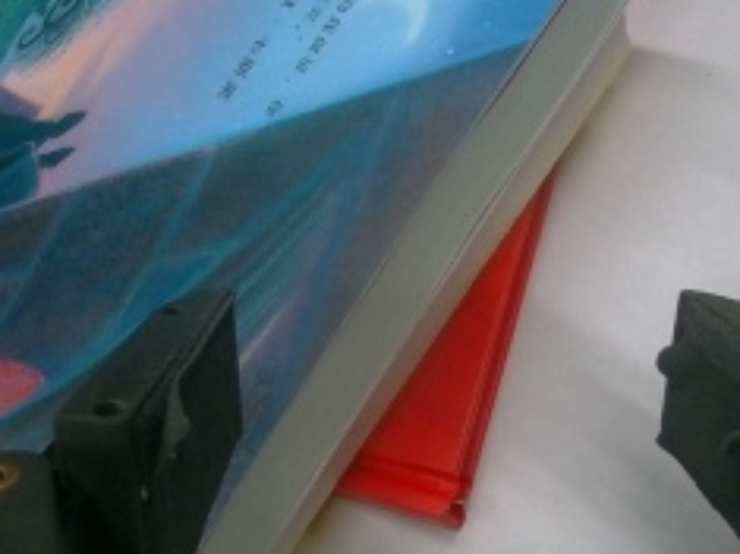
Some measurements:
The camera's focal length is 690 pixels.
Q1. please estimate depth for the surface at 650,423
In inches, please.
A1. 5.0 inches

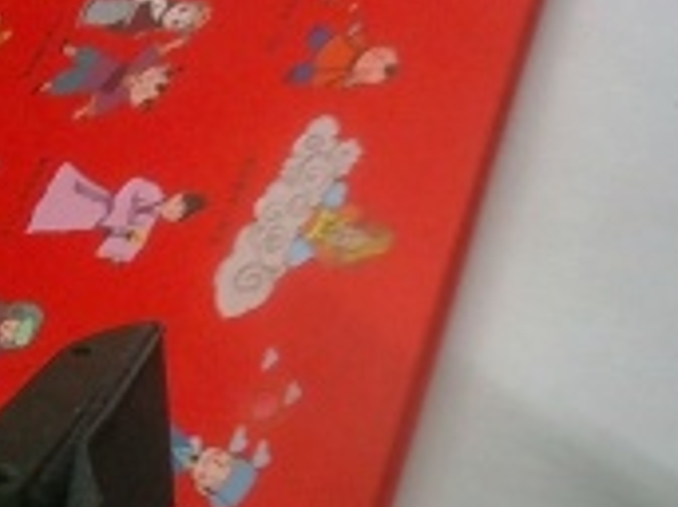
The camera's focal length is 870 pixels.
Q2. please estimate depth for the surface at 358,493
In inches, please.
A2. 4.9 inches

